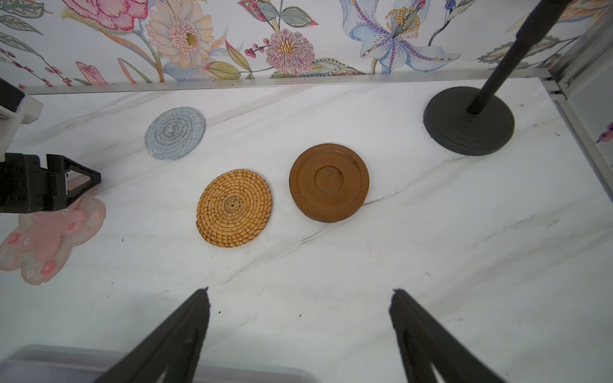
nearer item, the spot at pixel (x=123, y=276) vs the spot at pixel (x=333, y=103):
spot at pixel (x=123, y=276)
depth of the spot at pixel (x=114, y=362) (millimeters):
236
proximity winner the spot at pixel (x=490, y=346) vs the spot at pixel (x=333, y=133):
spot at pixel (x=490, y=346)
